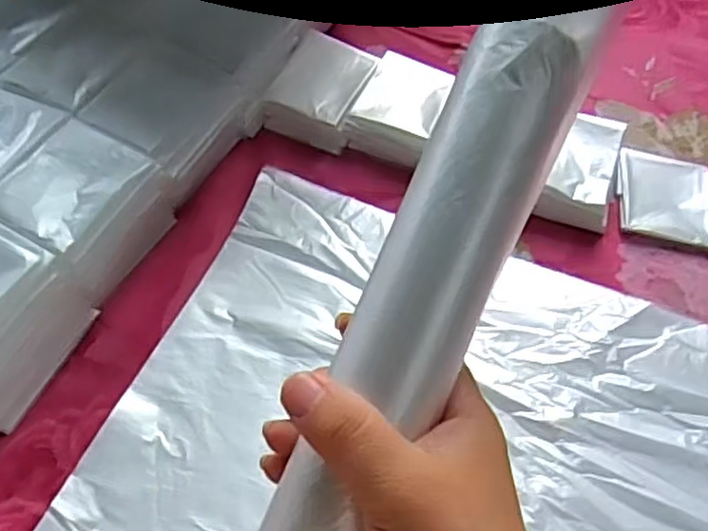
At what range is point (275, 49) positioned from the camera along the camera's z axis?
495 millimetres

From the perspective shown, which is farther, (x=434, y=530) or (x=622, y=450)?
(x=622, y=450)

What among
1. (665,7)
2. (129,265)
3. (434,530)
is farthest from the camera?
(665,7)

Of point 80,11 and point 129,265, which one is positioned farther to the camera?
point 80,11

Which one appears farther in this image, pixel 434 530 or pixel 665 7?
pixel 665 7

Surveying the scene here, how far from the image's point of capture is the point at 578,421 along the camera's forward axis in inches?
15.14

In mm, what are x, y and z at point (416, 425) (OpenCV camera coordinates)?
(20, 52, 219)

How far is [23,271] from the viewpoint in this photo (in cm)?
35.5

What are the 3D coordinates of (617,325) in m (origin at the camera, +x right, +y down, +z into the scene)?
(0.163, 0.037, 0.420)

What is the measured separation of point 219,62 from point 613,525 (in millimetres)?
376

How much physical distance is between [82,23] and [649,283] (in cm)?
43.3

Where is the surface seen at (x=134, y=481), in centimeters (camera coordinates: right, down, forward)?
(-11.7, 11.5, 35.2)

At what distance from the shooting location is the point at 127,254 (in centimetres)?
41.9

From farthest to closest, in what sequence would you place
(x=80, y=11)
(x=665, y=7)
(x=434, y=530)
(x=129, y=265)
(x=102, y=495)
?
(x=665, y=7)
(x=80, y=11)
(x=129, y=265)
(x=102, y=495)
(x=434, y=530)

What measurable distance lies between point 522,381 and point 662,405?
0.264 feet

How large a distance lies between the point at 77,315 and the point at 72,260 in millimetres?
38

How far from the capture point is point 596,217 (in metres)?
0.463

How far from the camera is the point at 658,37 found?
59.3 cm

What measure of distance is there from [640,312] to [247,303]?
246 millimetres

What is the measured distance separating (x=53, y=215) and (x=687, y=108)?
481 millimetres

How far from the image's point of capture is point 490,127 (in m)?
0.230

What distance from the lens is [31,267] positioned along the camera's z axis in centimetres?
35.8

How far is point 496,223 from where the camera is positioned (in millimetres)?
232
